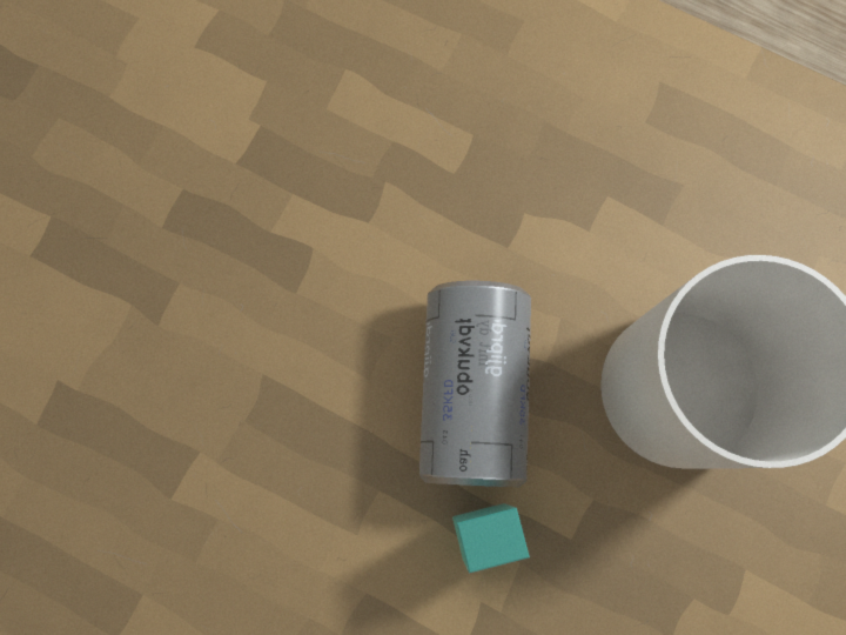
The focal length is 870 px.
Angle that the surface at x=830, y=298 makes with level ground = 89°
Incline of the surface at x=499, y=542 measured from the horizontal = 0°
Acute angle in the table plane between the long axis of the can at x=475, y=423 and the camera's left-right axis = 87°
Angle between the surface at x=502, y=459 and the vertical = 62°
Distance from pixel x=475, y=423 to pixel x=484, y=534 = 6.3 centimetres
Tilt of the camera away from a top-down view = 10°
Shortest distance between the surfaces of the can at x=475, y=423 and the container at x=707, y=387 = 5.1 centimetres
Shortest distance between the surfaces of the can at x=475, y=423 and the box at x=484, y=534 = 1.1 centimetres
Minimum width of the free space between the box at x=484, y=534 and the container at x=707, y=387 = 8.7 centimetres
